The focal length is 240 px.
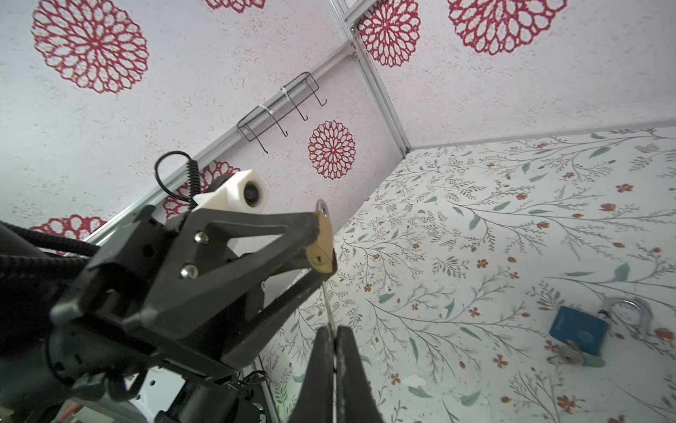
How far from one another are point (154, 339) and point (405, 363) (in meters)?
0.33

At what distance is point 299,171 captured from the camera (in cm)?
70.8

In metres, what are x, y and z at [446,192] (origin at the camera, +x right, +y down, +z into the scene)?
(0.258, -0.029, 0.551)

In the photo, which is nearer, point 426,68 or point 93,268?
point 93,268

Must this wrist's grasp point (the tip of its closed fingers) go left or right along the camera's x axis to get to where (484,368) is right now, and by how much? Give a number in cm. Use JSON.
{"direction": "right", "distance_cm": 17.8}

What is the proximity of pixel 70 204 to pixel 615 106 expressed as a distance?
1.06 meters

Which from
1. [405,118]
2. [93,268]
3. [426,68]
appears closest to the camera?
[93,268]

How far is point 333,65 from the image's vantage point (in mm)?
692

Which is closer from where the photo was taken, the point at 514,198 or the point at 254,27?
the point at 514,198

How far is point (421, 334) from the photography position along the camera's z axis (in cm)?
35.2

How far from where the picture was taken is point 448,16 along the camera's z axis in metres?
0.53

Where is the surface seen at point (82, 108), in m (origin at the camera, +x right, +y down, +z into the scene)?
(-0.501, -0.179, 0.466)

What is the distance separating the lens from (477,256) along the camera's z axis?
1.287ft

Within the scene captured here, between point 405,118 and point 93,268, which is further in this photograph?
point 405,118

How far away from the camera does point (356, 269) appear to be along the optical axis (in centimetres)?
53.6

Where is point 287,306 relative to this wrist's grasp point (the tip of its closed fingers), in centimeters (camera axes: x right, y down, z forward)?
(-2.6, 0.2, 3.7)

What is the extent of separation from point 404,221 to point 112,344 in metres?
0.53

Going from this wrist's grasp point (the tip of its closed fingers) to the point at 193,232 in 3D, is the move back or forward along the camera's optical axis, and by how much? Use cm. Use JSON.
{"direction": "forward", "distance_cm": 3.5}

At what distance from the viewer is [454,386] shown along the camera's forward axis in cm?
28.5

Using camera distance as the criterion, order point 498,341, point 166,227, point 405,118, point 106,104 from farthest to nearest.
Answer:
point 405,118 → point 106,104 → point 498,341 → point 166,227

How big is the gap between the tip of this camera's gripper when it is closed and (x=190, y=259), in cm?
7.8

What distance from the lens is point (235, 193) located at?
192mm

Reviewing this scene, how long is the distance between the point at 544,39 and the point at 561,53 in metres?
0.04

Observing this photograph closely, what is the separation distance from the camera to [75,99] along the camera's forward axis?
0.46 meters

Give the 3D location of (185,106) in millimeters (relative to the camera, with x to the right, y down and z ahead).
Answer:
(-350, -216, 547)

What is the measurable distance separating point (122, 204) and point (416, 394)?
2.114ft

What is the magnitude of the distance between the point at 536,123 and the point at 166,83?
2.747 feet
